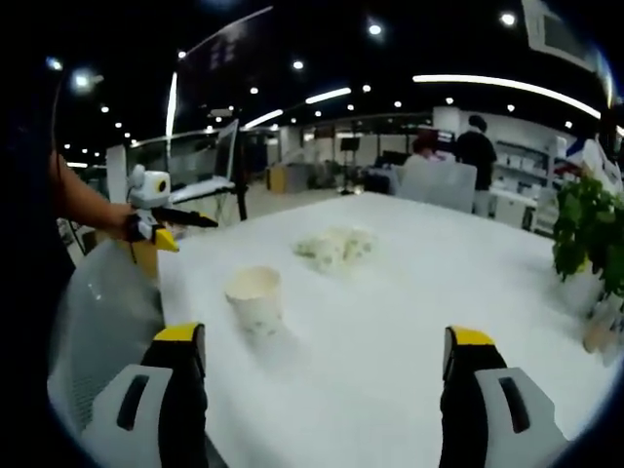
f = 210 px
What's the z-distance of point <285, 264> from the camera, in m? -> 0.458 meters
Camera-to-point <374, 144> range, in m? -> 5.058 meters
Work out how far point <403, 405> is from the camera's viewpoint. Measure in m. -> 0.155 meters
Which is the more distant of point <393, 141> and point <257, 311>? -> point <393, 141>
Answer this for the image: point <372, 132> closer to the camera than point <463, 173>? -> no
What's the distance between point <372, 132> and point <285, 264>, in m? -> 5.549 meters
